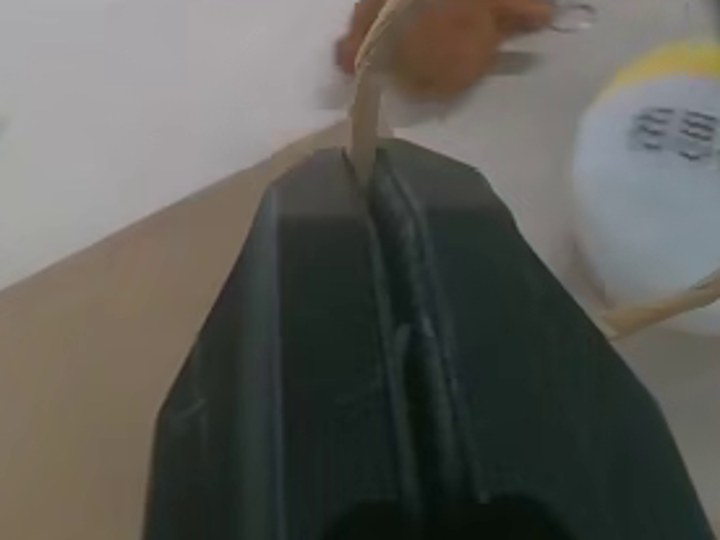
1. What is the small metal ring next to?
The blurry orange-brown object
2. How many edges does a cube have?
Twelve edges
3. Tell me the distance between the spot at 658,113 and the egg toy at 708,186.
about 2.2 centimeters
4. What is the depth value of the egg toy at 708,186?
about 25.6 centimeters
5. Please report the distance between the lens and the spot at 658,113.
about 26.3 centimeters
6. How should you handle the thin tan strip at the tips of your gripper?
Hold it firmly but move slowly, so it doesn't slip or tear.
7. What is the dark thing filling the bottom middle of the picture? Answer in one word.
Gripper
